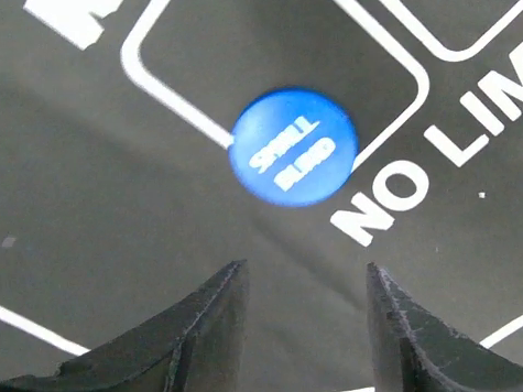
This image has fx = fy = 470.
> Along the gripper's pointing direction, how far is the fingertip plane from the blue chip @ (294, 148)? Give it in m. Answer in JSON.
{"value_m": 0.054}
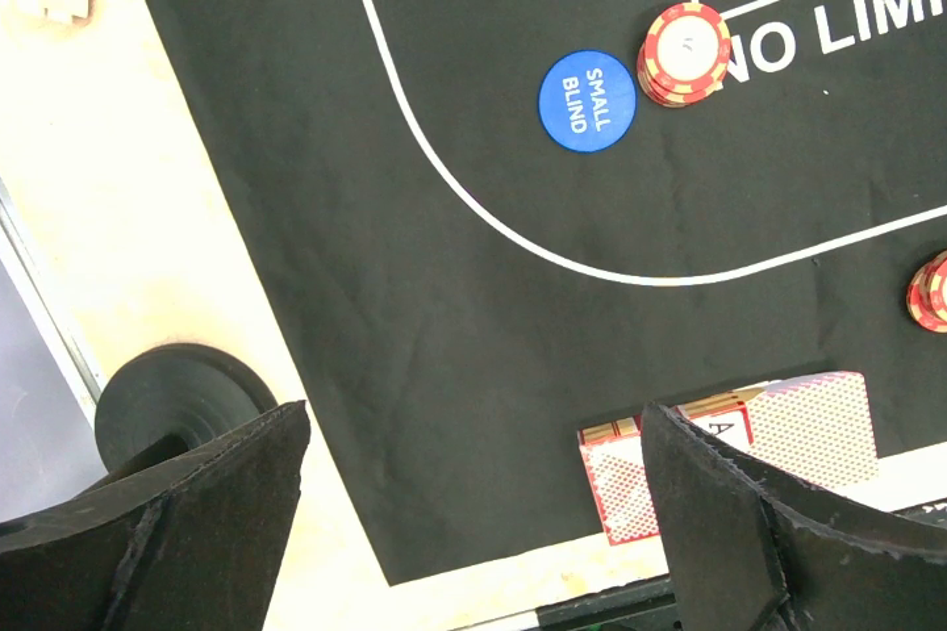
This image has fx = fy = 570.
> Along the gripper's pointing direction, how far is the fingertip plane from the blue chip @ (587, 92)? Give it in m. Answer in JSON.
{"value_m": 0.191}
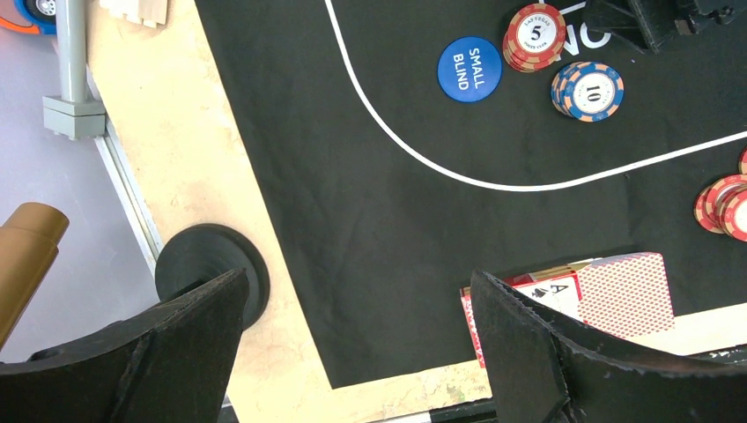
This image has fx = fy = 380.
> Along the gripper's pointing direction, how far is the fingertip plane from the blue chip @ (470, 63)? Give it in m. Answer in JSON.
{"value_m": 0.198}
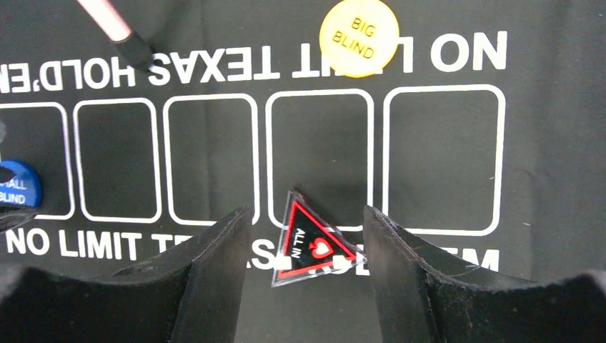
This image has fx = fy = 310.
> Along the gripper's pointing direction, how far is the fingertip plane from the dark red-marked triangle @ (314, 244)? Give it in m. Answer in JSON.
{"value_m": 0.028}
